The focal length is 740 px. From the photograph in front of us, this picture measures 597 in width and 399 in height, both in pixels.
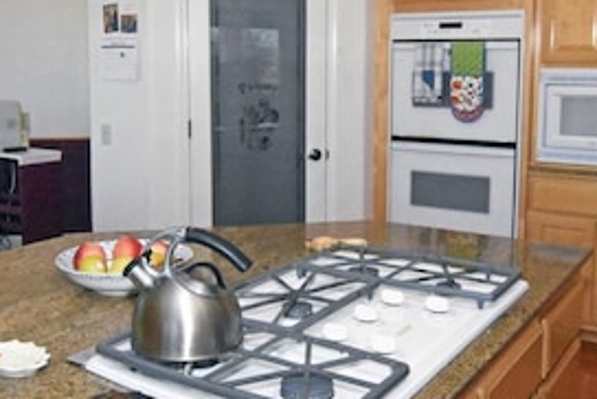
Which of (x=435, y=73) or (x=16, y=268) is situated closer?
(x=16, y=268)

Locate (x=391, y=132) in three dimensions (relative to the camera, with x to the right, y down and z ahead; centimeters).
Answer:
(51, -37, 398)

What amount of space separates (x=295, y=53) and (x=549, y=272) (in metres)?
2.25

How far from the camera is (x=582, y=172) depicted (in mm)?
3609

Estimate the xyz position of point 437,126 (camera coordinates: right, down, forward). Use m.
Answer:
(0.73, -0.39, 3.85)

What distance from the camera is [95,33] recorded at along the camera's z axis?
377 centimetres

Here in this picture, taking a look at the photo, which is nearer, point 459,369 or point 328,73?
point 459,369

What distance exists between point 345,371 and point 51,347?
22.0 inches

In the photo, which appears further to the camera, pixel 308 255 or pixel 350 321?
pixel 308 255

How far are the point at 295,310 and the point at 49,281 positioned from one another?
26.0 inches

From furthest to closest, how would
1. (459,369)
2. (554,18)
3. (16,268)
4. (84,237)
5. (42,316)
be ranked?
(554,18) → (84,237) → (16,268) → (42,316) → (459,369)

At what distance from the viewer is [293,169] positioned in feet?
12.9

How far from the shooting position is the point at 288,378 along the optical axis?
1.16 metres

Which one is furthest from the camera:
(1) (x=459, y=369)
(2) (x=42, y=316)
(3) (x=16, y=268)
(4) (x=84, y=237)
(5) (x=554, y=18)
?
(5) (x=554, y=18)

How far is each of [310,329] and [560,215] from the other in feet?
8.57

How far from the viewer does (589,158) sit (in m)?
3.59

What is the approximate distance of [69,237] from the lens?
2271 mm

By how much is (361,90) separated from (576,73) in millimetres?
1075

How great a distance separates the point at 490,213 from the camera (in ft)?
12.4

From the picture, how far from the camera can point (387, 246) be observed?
2112mm

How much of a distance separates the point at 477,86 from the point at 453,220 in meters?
0.71

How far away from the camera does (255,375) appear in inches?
47.2

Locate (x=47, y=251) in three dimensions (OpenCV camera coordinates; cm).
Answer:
(-71, 14, 209)
